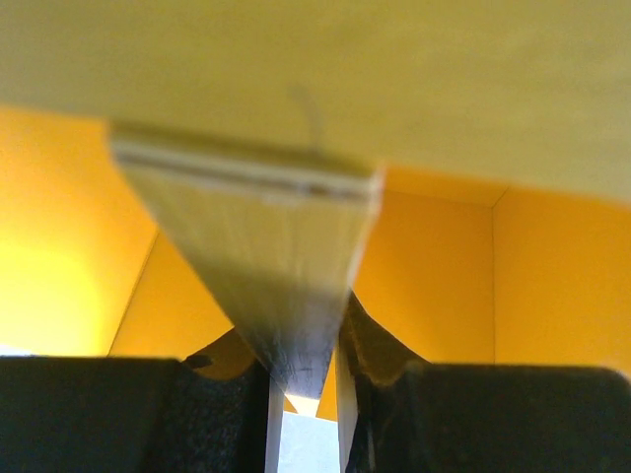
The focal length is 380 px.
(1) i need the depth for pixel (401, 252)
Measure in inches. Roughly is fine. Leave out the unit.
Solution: 12
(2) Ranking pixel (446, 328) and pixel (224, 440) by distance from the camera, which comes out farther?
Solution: pixel (446, 328)
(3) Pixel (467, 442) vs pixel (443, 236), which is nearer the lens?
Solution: pixel (467, 442)
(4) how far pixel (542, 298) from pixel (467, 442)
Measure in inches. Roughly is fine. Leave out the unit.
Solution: 10
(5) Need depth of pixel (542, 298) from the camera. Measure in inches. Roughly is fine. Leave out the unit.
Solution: 10
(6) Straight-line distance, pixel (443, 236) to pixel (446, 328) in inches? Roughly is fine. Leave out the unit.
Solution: 3
